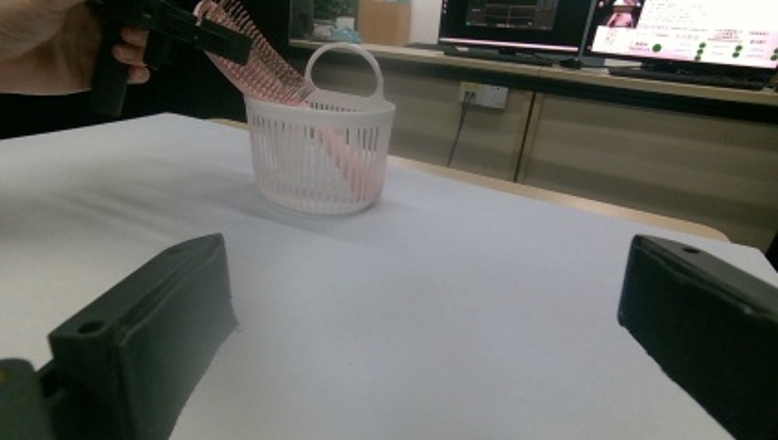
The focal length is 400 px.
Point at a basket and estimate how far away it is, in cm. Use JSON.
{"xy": [320, 142], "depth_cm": 32.3}
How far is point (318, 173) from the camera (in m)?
0.34
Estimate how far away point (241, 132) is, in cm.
57.9
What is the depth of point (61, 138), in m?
0.51
